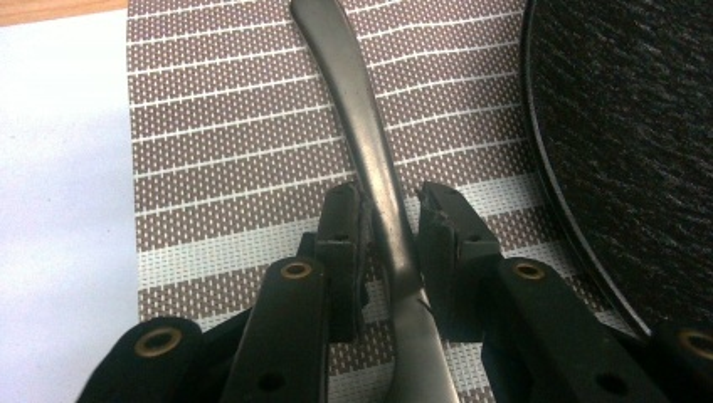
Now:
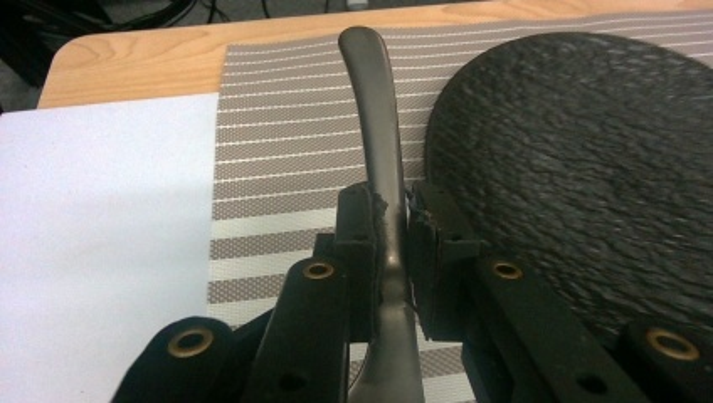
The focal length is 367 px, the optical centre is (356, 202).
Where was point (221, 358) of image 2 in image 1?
on the gripper
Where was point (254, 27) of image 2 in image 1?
out of view
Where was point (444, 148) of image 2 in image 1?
[557, 88]
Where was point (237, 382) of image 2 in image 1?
on the gripper
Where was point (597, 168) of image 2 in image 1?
out of view
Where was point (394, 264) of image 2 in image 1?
moved
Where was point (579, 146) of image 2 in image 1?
out of view
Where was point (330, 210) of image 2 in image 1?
hidden
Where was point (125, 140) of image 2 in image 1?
out of view
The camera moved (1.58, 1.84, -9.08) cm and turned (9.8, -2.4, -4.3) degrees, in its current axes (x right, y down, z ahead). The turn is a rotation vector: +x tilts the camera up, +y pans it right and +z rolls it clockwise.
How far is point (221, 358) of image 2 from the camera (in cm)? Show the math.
In image 1: it moves with the camera, so can't triangulate
Depth by eye ≈ 5.4 cm
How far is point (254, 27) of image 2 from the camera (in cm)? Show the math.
In image 1: out of view, so can't triangulate
Depth by eye ≈ 29.6 cm
